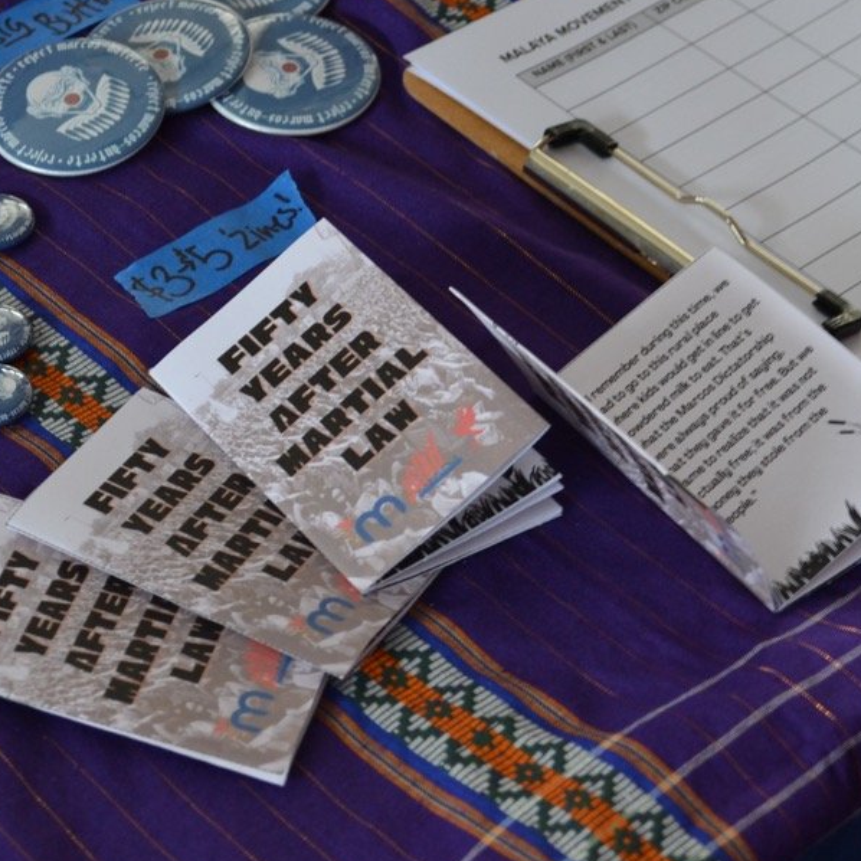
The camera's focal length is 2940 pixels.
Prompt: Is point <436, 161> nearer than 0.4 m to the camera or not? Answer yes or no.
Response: no

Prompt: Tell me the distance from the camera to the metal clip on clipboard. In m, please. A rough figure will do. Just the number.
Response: 0.91

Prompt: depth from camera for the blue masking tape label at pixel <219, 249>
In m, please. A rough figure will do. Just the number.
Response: 0.92

